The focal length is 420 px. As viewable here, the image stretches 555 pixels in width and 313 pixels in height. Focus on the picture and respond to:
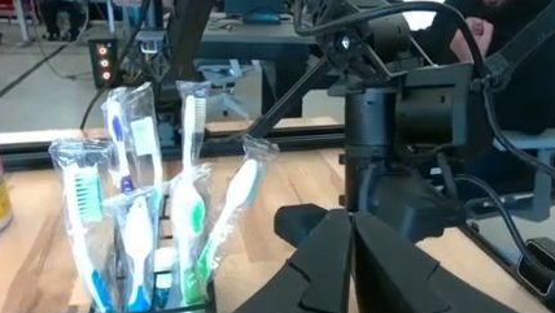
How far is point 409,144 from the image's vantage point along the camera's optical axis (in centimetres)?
35.1

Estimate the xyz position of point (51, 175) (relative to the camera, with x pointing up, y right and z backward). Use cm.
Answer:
(-3.0, -34.5, -67.2)

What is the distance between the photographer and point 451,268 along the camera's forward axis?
470 millimetres

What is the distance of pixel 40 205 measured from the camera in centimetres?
58.5

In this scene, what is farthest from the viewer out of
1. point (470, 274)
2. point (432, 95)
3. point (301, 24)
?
point (470, 274)

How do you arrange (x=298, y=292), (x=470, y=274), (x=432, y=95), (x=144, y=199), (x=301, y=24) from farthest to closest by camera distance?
(x=470, y=274) > (x=301, y=24) > (x=432, y=95) > (x=144, y=199) > (x=298, y=292)

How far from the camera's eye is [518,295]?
42.4 centimetres

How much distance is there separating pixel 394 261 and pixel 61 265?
1.557 feet

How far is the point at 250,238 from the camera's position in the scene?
0.522 metres

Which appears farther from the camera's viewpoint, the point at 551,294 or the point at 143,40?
the point at 143,40

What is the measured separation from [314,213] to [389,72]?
142 millimetres

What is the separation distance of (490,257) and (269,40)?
2.370 ft

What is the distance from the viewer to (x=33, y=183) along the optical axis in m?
0.641

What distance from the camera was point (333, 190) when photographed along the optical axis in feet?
2.125

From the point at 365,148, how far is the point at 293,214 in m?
0.087

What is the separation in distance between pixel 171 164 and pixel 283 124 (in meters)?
0.255

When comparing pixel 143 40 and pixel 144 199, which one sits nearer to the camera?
pixel 144 199

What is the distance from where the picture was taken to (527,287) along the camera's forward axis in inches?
16.84

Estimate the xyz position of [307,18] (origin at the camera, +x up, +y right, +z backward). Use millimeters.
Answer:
(125, 28, -382)

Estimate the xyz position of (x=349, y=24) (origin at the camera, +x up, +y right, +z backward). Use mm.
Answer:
(111, 61, -349)

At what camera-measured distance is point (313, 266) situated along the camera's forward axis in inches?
2.93

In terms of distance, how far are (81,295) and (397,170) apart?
326 millimetres

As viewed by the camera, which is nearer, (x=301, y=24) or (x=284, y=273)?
(x=284, y=273)
